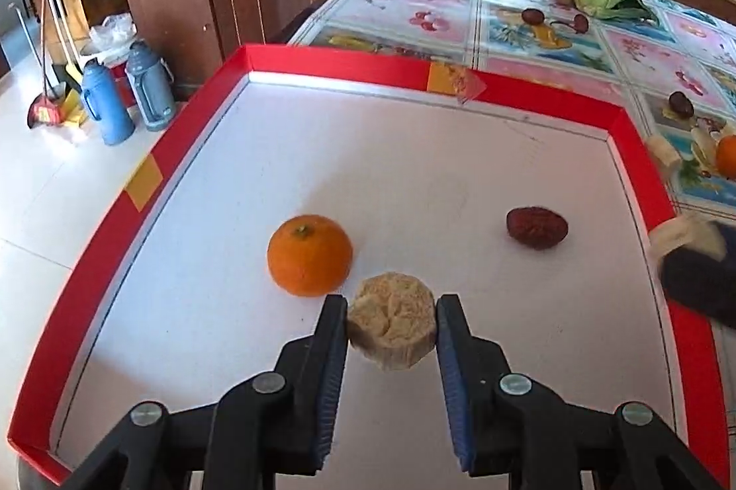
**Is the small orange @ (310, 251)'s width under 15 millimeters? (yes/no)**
no

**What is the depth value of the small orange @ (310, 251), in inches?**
5.7 inches

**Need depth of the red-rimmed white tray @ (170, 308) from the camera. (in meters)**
0.151 meters

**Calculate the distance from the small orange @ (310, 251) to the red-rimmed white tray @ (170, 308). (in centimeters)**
7.0 centimeters

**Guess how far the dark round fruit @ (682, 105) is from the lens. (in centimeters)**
28.1 centimeters

